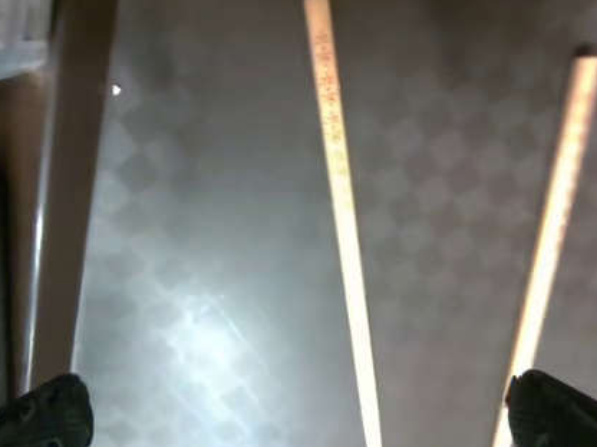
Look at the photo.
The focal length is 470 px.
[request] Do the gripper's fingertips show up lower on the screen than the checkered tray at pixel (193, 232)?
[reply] yes
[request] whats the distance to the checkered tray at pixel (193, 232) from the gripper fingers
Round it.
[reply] ~0.09 m
